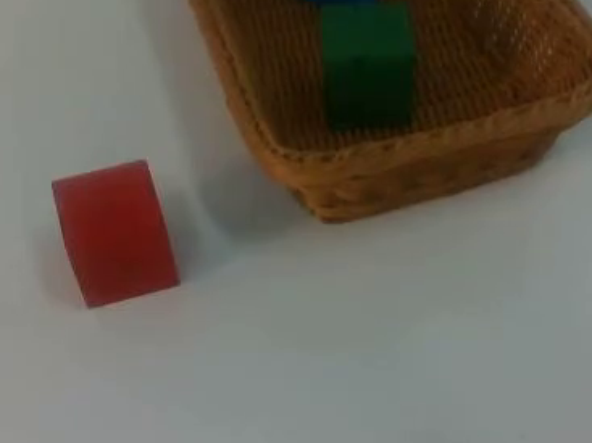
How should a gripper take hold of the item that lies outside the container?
Grasp it by two opposite sides.

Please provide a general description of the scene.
A woven brown basket rests on a pale, plain surface, with a green block and part of a blue object inside it. A red block lies on the surface outside the basket.

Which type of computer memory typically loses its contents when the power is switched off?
Random-access memory (RAM).

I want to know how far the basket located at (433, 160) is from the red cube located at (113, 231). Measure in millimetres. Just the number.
159

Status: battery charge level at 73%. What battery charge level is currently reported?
The reported battery charge level is 73%.

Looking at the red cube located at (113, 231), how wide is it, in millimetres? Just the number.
49

